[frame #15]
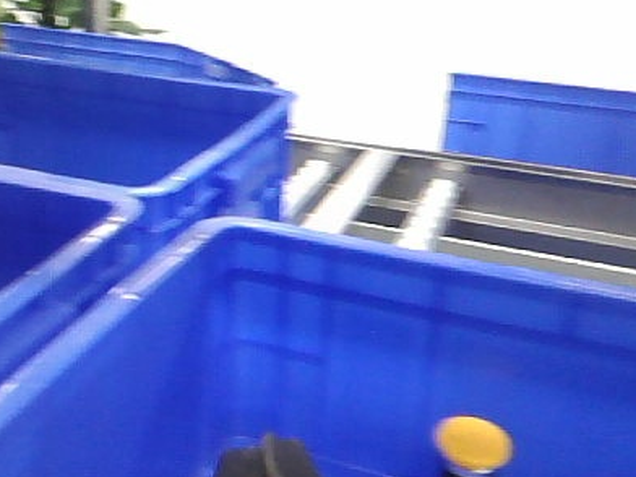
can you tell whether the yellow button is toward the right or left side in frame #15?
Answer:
Right.
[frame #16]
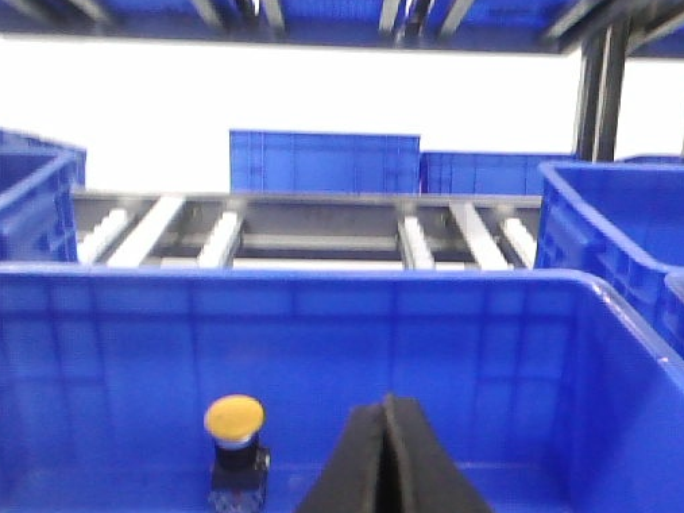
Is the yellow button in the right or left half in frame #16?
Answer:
Left.
